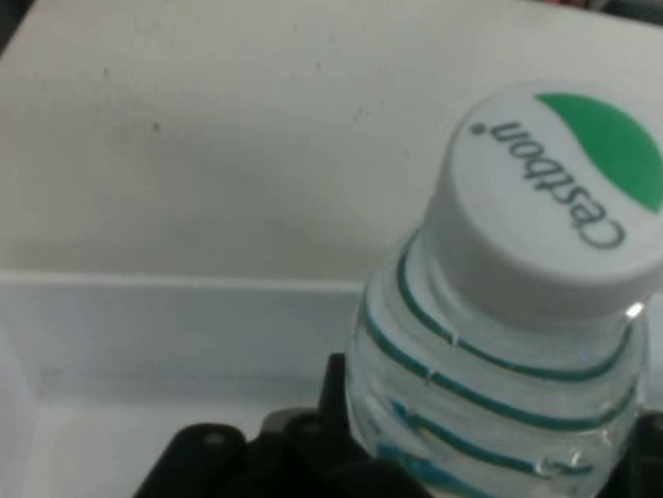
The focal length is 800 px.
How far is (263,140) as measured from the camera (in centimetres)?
42.1

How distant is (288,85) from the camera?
444mm

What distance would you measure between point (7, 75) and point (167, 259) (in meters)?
0.149

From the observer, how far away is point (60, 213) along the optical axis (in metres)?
0.386

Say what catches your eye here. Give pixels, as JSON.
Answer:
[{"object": "bottle", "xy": [502, 370]}]

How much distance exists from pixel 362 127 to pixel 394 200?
0.165ft

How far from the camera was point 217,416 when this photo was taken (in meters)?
0.320

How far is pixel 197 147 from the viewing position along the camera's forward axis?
0.415m

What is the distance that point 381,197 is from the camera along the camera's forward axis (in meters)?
0.406

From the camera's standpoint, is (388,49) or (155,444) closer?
(155,444)

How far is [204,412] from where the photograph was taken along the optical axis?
320 mm

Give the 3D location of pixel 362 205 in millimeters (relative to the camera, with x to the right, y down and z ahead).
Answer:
(16, -22, 402)

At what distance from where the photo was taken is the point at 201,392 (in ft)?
1.061

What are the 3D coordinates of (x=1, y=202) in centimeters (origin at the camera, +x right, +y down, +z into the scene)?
(-15.9, -2.2, 38.6)

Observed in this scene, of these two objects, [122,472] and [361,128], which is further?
[361,128]

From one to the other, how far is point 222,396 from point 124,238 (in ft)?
0.336

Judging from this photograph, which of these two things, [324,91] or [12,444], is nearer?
[12,444]

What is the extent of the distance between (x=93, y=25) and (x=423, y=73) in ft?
0.625
